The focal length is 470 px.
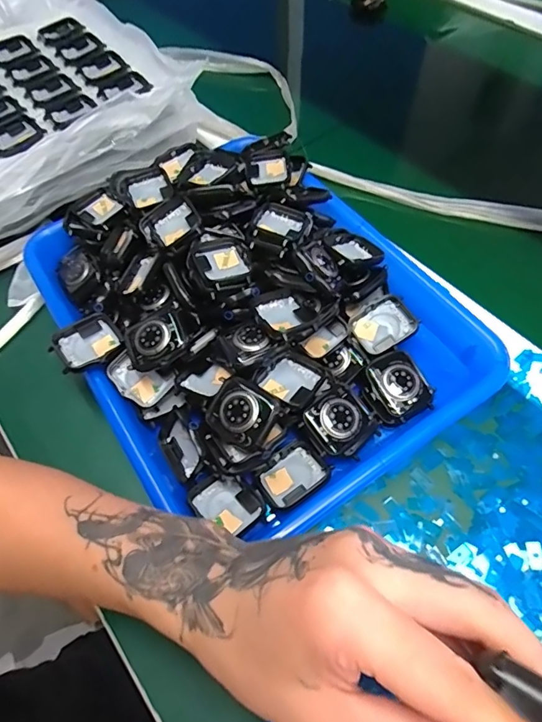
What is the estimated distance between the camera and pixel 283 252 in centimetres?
33.2

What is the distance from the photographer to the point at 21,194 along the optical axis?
1.311 ft

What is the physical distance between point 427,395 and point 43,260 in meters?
0.338

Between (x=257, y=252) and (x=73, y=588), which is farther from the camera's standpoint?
(x=257, y=252)

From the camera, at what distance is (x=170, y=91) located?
416mm

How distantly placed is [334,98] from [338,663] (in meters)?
1.477

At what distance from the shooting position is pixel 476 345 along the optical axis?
0.330m

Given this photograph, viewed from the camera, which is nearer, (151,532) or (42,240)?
(151,532)

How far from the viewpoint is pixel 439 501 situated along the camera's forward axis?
0.980ft

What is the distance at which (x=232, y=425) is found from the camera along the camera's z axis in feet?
0.943

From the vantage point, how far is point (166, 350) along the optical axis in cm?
31.4

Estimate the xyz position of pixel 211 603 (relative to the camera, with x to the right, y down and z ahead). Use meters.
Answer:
(-0.023, 0.096, 0.186)

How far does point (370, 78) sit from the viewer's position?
4.483 ft

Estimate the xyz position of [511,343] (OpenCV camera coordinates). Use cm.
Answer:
(18.0, -1.3, 35.1)

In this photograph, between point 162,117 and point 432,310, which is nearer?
point 432,310

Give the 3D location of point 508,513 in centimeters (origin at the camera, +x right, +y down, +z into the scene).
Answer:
(14.7, 9.4, 29.1)

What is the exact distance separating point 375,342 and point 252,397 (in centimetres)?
10.9

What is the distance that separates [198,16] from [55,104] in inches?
21.83

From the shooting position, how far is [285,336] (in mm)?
302

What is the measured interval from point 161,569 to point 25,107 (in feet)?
1.488

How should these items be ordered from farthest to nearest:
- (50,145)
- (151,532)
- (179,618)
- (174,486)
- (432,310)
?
1. (50,145)
2. (432,310)
3. (174,486)
4. (151,532)
5. (179,618)

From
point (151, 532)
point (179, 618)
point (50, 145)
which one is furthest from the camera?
point (50, 145)

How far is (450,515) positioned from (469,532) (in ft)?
0.046
